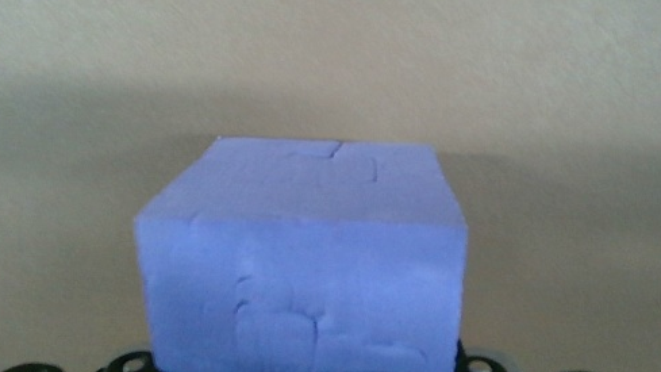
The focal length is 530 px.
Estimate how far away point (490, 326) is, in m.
0.193
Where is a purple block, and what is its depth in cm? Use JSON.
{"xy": [303, 263], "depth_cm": 10.6}
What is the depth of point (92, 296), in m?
0.193
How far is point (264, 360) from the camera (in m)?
0.111
